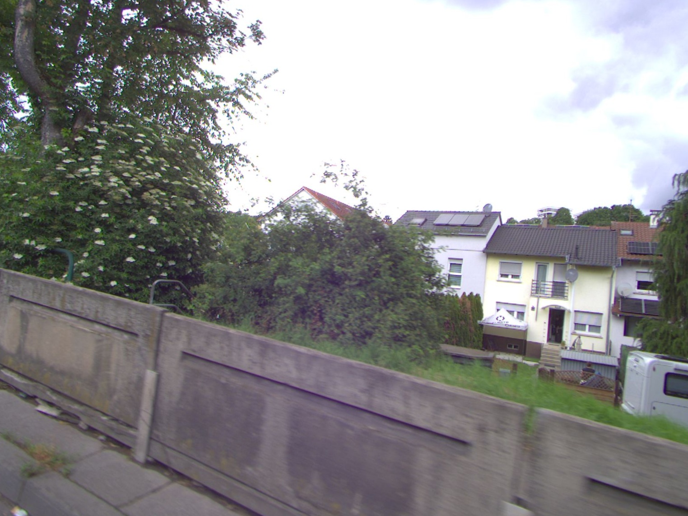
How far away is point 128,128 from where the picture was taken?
29.9 ft

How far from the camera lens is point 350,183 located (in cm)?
727

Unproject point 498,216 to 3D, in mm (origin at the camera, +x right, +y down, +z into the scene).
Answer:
(11804, -3027, 34411)

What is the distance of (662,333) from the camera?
15598 mm

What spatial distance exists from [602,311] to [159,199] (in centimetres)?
2708

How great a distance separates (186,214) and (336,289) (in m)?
3.87

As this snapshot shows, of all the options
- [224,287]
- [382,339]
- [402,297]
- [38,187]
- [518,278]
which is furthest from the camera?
[518,278]

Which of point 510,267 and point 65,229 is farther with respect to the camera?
point 510,267

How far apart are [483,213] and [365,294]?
31117 millimetres

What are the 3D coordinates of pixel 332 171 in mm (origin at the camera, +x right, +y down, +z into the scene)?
(-194, -1345, 7237)

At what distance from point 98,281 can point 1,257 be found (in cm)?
181

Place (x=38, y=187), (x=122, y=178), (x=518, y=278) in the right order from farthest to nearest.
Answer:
(x=518, y=278) > (x=122, y=178) > (x=38, y=187)

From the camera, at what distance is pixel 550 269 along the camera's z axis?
29.7 metres

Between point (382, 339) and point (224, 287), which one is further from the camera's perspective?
point (224, 287)

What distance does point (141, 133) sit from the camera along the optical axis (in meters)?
9.49

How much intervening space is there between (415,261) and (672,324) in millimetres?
13498

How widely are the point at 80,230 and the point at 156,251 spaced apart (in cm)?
141

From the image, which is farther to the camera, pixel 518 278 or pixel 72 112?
pixel 518 278

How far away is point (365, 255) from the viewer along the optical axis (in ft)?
21.2

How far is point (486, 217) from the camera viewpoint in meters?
34.3

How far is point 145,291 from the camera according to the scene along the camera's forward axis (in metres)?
8.81

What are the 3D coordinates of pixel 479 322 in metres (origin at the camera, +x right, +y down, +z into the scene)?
(8.58, 3.97, 28.50)

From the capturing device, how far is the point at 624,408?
13570 mm
